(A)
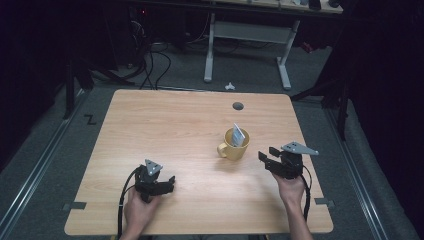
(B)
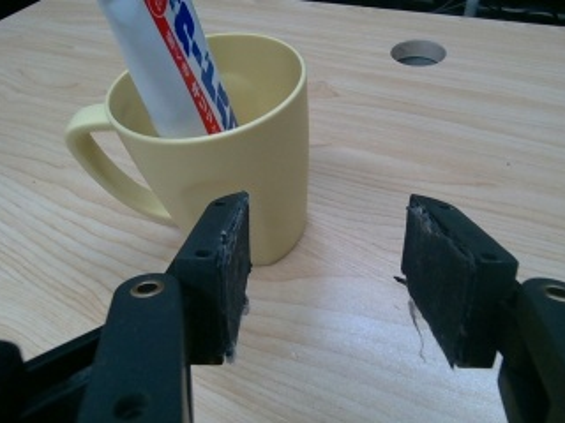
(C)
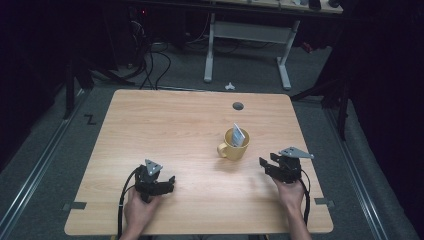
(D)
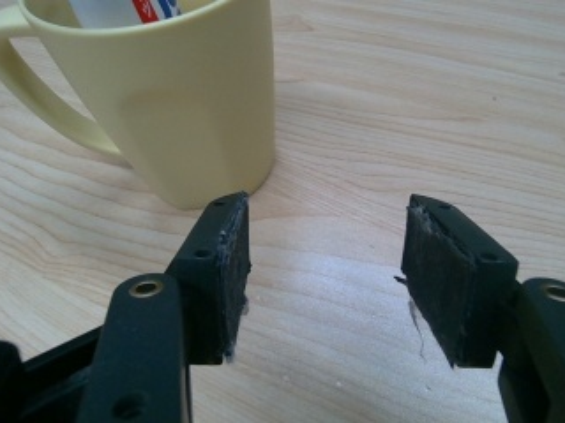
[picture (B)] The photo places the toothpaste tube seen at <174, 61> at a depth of 12.9 centimeters.
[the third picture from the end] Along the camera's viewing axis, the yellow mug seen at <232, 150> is 14.5 centimeters out.
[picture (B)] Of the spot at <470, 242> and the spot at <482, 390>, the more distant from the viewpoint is the spot at <482, 390>.
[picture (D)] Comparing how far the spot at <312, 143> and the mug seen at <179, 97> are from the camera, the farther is the spot at <312, 143>.
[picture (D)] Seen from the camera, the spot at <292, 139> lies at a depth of 22.3 centimeters.
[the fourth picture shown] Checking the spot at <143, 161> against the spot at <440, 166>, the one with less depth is the spot at <143, 161>.
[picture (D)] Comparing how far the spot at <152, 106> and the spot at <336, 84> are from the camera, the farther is the spot at <336, 84>.
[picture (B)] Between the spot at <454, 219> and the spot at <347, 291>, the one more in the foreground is the spot at <454, 219>.
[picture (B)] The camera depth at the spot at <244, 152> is 14.8 centimeters.
